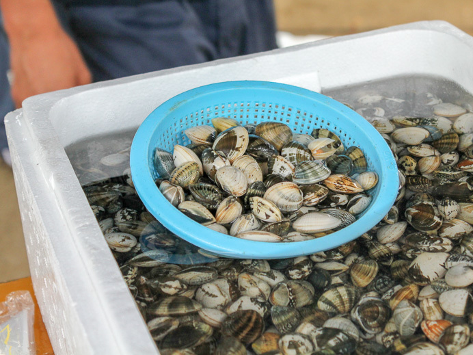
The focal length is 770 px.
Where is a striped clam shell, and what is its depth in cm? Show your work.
Position in the image: (342, 184)
Edges: (324, 180), (363, 189)
Apparent size = sqrt((363 - 324)^2 + (189 - 180)^2) = 40 px
True size: about 3.3 cm
Distance from the camera = focal length * true size / apparent size = 770 * 3.3 / 40 = 63.5 cm
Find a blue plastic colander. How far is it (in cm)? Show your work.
Position in the image: (247, 113)
Edges: (132, 148), (396, 169)
Apparent size = sqrt((396 - 132)^2 + (169 - 148)^2) = 265 px
True size: about 22.2 cm
Distance from the camera = focal length * true size / apparent size = 770 * 22.2 / 265 = 64.5 cm
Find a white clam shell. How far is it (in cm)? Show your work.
Position in the image: (316, 223)
Edges: (292, 224), (341, 221)
Apparent size = sqrt((341 - 292)^2 + (224 - 221)^2) = 49 px
True size: about 3.7 cm
Distance from the camera = focal length * true size / apparent size = 770 * 3.7 / 49 = 58.1 cm
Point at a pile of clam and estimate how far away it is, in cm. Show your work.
Position in the image: (264, 180)
Edges: (156, 168), (373, 187)
Apparent size = sqrt((373 - 156)^2 + (187 - 168)^2) = 218 px
True size: about 17.7 cm
Distance from the camera = focal length * true size / apparent size = 770 * 17.7 / 218 = 62.5 cm
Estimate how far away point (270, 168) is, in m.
0.65
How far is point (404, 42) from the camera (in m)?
0.76
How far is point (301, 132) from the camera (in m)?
0.69
